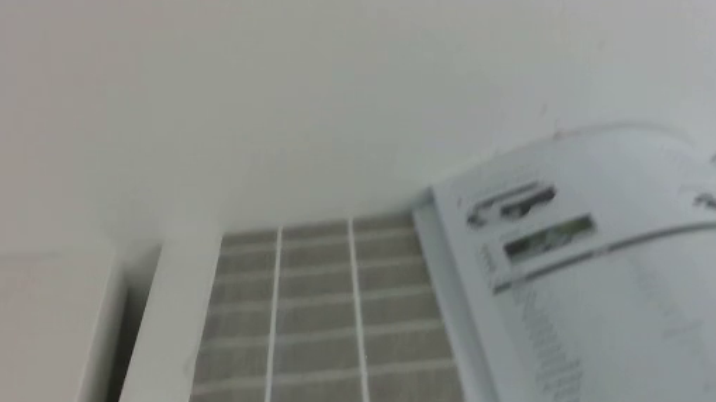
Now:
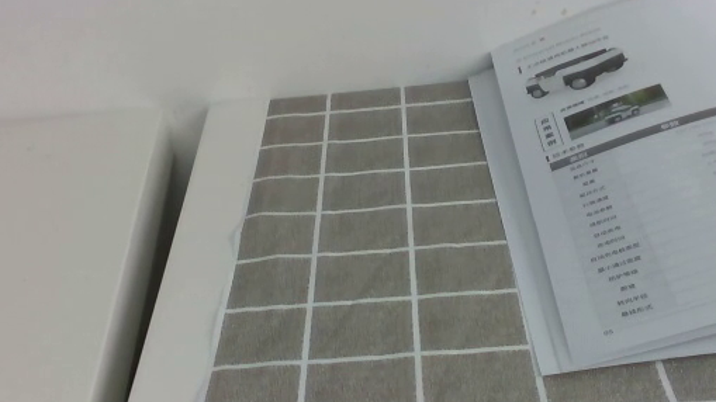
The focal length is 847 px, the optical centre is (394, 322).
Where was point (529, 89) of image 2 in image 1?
[469, 219]
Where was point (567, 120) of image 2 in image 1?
[506, 247]
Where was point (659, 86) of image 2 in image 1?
[588, 215]
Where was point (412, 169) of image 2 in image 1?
[362, 296]
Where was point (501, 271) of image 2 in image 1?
[451, 391]
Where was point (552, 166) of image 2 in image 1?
[494, 290]
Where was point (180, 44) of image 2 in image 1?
[137, 184]
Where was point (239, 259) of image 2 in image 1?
[194, 387]
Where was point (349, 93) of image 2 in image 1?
[299, 225]
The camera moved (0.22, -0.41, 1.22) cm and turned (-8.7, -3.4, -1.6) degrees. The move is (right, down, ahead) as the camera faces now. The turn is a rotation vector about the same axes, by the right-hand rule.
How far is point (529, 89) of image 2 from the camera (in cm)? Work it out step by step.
Same point in image 1: (469, 219)
Lens distortion: small
With the camera's turn undone = (469, 219) rotated by (8.7, 3.4, 1.6) degrees = (528, 87)
Disparity in y = 87 - 89 = -2 px, too small to triangulate
Depth by eye ≈ 51.8 cm
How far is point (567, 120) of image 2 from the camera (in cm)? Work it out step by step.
Same point in image 1: (506, 247)
Lens distortion: small
With the camera's turn undone = (506, 247) rotated by (8.7, 3.4, 1.6) degrees = (565, 117)
Disparity in y = 117 - 120 = -3 px, too small to triangulate
Depth by eye ≈ 48.5 cm
